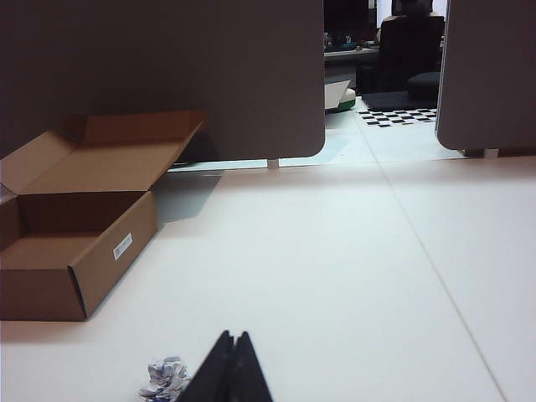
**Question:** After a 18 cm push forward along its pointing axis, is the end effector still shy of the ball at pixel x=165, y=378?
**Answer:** no

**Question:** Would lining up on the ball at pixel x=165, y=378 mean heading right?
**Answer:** no

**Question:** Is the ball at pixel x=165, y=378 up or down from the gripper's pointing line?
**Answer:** down

